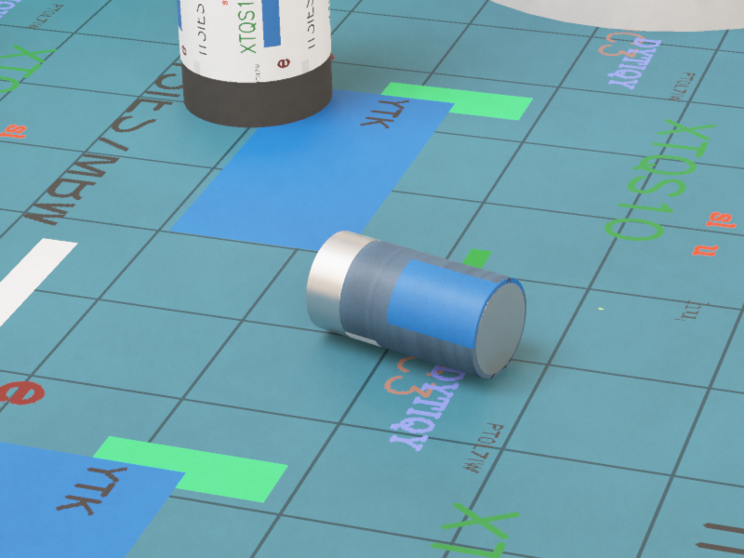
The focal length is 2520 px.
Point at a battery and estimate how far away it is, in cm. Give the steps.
Pixel: (417, 303)
Edge pixels: (311, 270), (521, 335)
Size in pixels = √((521 - 311)² + (335 - 270)²) = 220 px
Physical size ≈ 5.5 cm
Depth = focal length · physical size / size in pixels = 2520 · 5.5 / 220 = 63.0 cm
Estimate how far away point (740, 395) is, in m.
0.617
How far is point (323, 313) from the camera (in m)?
0.636
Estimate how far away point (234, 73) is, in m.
0.752
